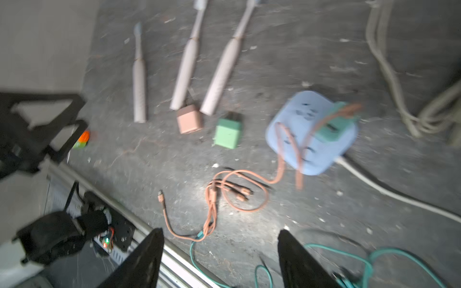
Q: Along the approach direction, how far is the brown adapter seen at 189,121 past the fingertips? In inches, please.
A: 9.1 inches
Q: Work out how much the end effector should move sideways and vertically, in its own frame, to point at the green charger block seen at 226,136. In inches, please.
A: right 0.2 inches, down 1.0 inches
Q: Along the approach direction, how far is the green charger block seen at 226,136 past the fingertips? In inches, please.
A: 7.6 inches
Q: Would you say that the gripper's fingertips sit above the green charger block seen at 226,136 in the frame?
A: no
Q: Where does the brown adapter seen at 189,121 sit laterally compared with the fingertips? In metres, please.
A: left 0.064 metres
